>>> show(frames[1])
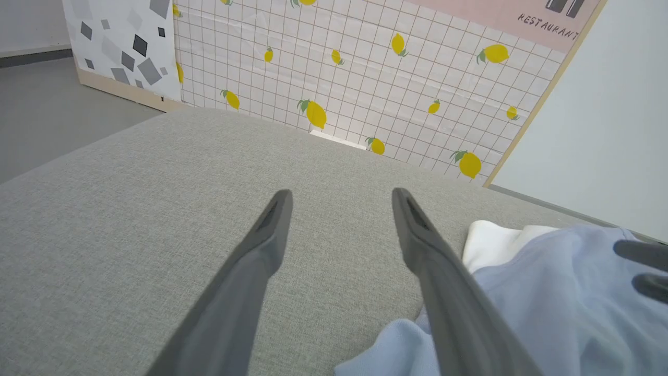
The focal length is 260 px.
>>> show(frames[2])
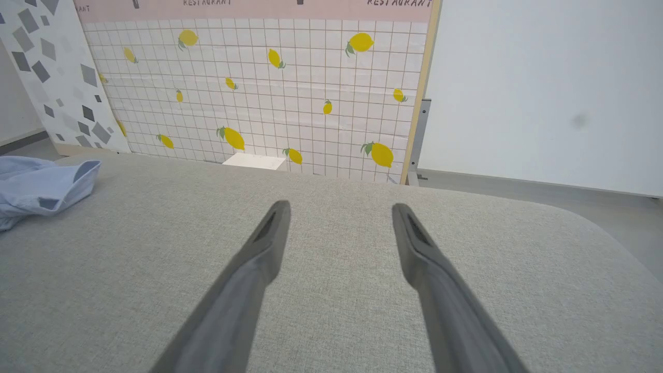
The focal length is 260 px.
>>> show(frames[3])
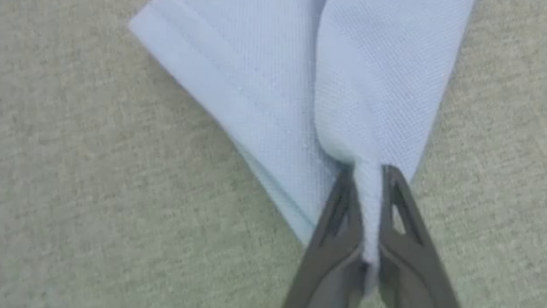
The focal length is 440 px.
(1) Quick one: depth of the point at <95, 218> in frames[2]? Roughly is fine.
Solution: 334 mm
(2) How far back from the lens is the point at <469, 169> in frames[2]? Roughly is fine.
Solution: 1060 mm
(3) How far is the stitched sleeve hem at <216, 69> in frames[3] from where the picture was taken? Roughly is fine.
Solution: 131 mm
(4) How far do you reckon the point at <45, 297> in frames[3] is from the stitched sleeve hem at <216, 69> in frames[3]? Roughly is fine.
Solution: 85 mm
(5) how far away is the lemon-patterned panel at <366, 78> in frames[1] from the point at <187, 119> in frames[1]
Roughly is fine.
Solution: 598 mm
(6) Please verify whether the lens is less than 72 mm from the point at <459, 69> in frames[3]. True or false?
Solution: false
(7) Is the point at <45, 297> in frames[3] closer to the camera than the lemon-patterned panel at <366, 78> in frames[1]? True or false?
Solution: true
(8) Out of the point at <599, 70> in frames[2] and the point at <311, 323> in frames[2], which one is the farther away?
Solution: the point at <599, 70> in frames[2]
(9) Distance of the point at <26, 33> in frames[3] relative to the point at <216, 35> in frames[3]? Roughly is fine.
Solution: 84 mm
